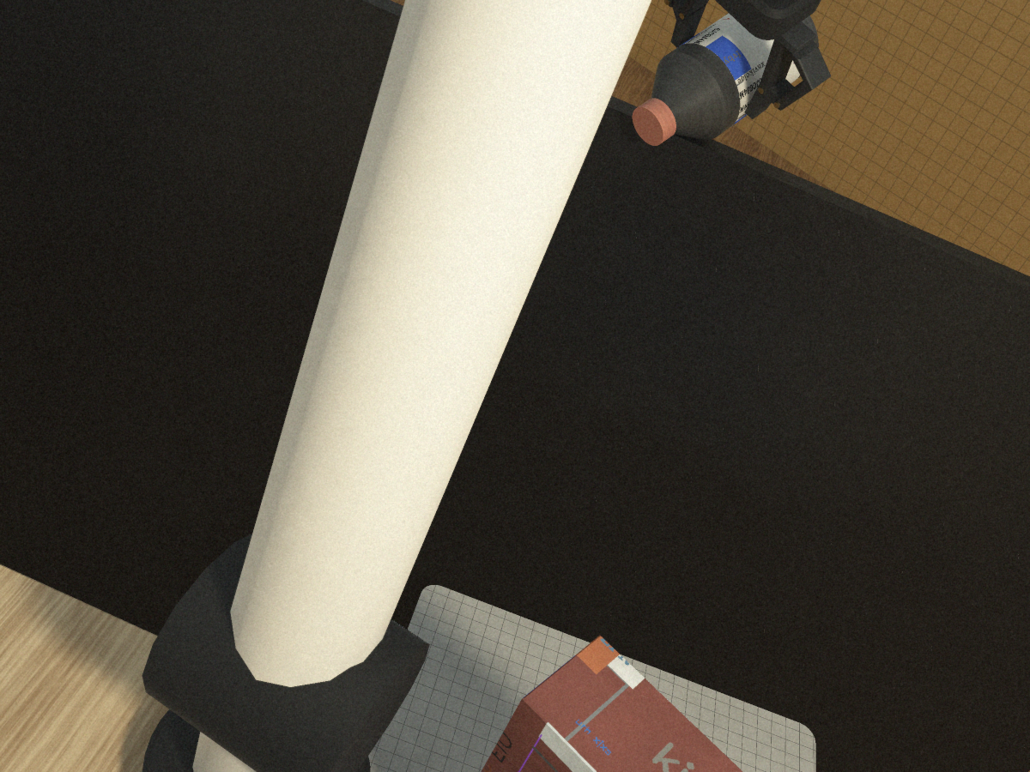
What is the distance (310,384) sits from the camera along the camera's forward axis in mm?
444

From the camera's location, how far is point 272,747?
1.757ft

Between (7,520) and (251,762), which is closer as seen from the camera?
(251,762)

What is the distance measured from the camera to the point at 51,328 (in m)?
1.070

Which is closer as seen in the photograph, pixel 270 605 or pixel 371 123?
pixel 371 123

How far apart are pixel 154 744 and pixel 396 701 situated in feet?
0.521

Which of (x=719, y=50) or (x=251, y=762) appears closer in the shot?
(x=251, y=762)

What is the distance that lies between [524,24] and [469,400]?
160 mm

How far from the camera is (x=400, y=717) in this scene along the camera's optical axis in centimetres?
74.2

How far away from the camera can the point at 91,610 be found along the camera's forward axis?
28.79 inches

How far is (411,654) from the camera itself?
55.6 centimetres

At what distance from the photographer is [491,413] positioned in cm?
97.4

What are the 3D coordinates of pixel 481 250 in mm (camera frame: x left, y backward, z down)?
(12, -387, -49)

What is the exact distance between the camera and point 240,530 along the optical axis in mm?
1166

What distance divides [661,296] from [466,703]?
34.6cm

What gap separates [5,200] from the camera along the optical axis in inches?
38.99

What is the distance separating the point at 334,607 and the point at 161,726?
224mm

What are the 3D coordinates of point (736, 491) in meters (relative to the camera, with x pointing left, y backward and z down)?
(-0.194, -0.946, 0.092)

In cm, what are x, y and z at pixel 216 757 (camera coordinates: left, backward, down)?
(16.4, -59.2, 20.5)

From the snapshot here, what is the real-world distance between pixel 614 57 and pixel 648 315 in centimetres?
51.9

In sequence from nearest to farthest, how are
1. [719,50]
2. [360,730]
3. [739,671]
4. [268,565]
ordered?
1. [268,565]
2. [360,730]
3. [719,50]
4. [739,671]

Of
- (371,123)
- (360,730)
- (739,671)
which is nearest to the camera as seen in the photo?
(371,123)

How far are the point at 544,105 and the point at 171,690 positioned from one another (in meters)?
0.367
